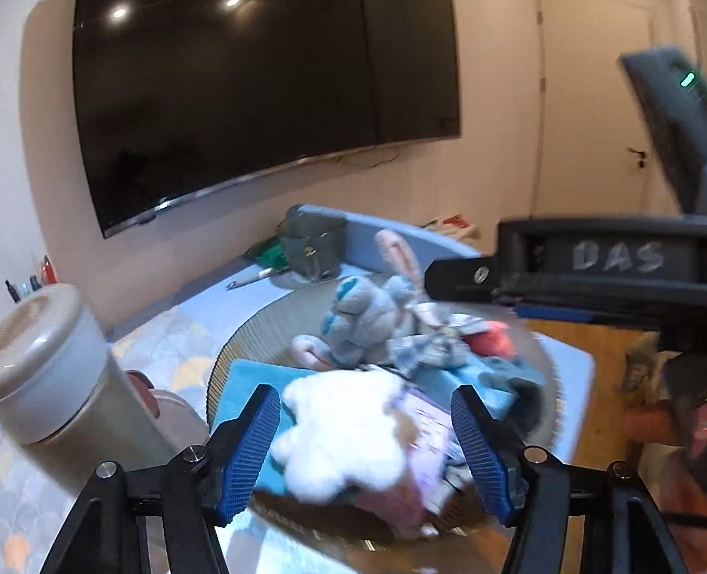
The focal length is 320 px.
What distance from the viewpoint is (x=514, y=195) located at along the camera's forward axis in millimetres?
1782

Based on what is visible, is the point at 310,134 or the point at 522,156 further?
the point at 522,156

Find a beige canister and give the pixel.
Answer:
[46,371]

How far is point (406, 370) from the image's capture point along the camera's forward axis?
226 millimetres

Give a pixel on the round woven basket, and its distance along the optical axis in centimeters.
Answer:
(245, 344), 26.5 centimeters

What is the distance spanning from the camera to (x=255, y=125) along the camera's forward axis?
412mm

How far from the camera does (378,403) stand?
169 mm

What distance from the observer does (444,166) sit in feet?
3.47

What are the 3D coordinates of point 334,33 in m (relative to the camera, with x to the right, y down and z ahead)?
(-0.037, -0.450, 0.440)

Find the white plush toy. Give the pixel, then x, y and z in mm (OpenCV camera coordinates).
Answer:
[345, 434], at (-4, 73, 148)

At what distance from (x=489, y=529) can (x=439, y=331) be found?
0.16m

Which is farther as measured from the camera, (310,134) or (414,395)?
(310,134)

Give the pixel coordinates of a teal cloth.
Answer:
(256, 381)

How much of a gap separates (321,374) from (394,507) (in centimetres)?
9.3

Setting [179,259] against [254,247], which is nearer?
[179,259]

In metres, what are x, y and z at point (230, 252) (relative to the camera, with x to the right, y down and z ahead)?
(-0.224, -0.066, 0.559)

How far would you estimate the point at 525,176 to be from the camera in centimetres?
181.5

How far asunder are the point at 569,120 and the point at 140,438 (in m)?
2.46

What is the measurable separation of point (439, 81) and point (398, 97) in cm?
20.1

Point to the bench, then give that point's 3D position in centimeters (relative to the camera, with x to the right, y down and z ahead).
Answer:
[167,323], at (-26.2, 4.8, 39.8)

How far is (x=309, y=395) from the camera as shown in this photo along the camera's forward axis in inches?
7.03

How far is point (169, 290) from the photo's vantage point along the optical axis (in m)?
0.48
